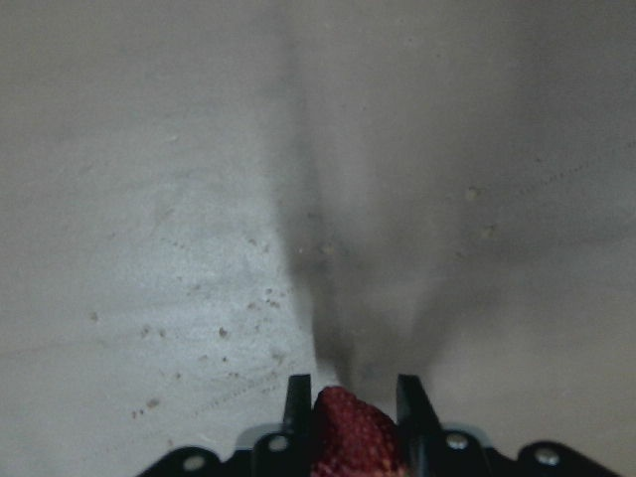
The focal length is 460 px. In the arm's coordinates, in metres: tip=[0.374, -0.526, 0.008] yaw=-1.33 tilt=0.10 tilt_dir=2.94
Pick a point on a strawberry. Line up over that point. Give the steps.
Strawberry: at (354, 436)
Where the gripper would land: (354, 406)
Error right in the picture ≈ -0.001 m
Error up in the picture ≈ 0.005 m (as if seen from straight overhead; perspective puts the point's pixel below the landing spot)
Picture right, in the arm's axes = (cos(yaw), sin(yaw)) = (cos(-1.33), sin(-1.33)) = (0.238, -0.971)
Picture up, in the arm's axes = (-sin(yaw), cos(yaw)) = (0.971, 0.238)
Move = error right × picture right + error up × picture up = -0.001 × (0.238, -0.971) + 0.005 × (0.971, 0.238) = (0.005, 0.002) m
Target = tip + move = (0.374, -0.526) + (0.005, 0.002) = (0.379, -0.524) m
Distance to move = √(0.005² + 0.002²) = 0.005 m
Lined up to begin with (within 0.02 m)? 0.005 < 0.02, so yes
